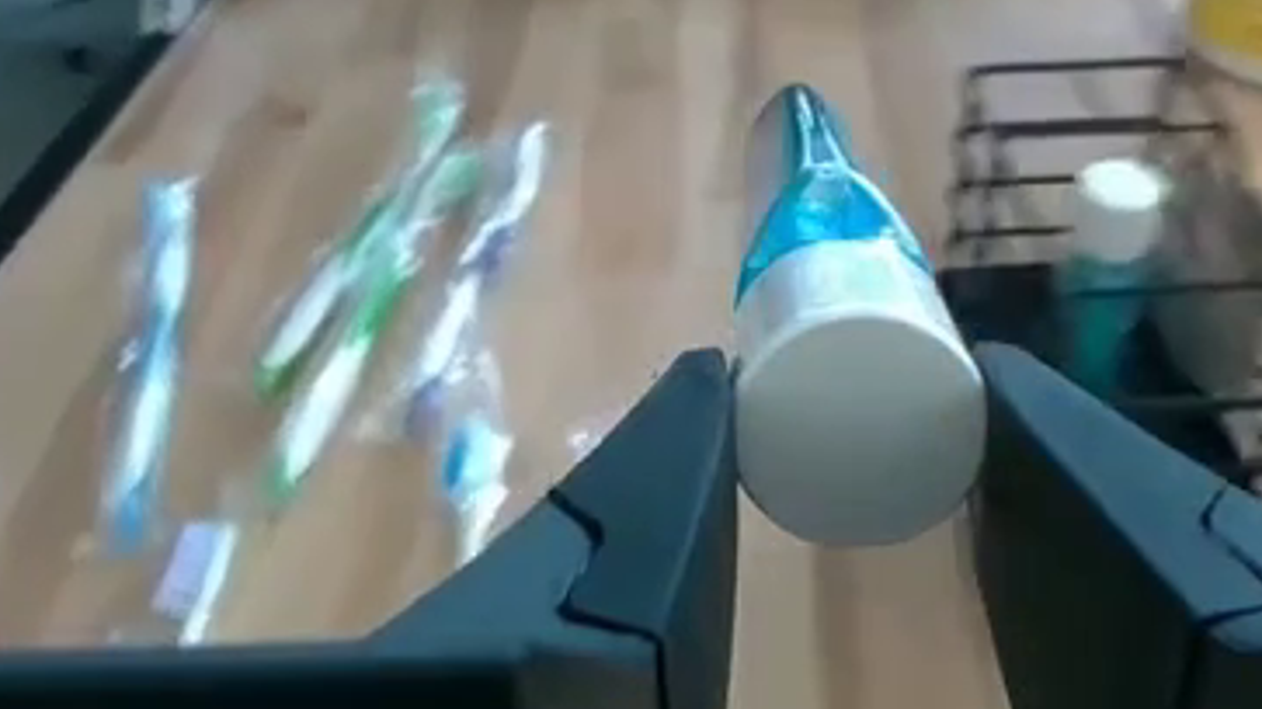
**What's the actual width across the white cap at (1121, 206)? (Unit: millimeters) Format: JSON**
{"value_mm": 23}

